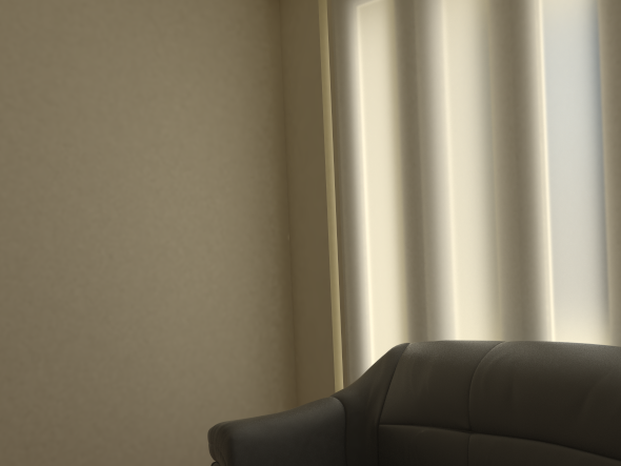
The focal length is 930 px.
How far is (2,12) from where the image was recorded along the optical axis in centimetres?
410

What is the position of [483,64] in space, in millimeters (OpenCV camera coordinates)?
(686, -667, 3683)

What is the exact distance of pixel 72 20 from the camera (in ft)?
14.0

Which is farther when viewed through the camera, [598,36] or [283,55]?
[283,55]

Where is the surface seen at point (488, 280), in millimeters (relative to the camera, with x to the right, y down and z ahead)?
(713, 189, 3693)

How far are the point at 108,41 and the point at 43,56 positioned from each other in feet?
1.05

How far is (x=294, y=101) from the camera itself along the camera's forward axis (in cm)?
482

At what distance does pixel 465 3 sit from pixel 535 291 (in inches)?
47.2

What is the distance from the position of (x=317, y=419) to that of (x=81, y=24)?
82.1 inches

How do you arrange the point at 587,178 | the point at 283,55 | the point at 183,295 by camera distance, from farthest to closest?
the point at 283,55, the point at 183,295, the point at 587,178

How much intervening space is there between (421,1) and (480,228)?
1021mm

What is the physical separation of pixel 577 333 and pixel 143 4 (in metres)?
2.54

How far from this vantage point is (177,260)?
453 centimetres

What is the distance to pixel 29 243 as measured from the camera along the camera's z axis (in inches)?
163

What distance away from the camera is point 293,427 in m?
3.53

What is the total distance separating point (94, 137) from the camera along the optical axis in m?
4.31

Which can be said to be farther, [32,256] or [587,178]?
[32,256]

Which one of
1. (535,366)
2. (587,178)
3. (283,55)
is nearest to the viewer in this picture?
(535,366)

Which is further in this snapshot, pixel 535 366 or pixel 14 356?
pixel 14 356

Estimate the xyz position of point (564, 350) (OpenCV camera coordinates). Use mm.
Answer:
(840, 390, 3036)

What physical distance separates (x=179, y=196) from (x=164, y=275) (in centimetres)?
39

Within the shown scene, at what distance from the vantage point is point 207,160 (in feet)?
15.2

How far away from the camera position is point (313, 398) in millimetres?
4765
